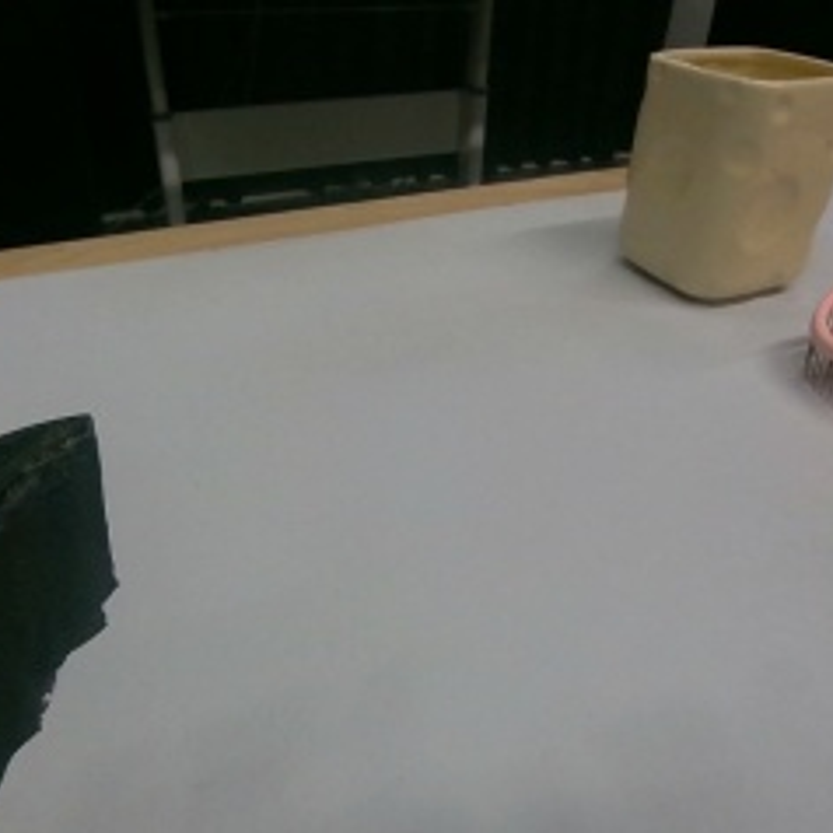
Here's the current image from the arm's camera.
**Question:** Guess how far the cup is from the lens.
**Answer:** 343 mm

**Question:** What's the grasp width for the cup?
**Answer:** 100 mm

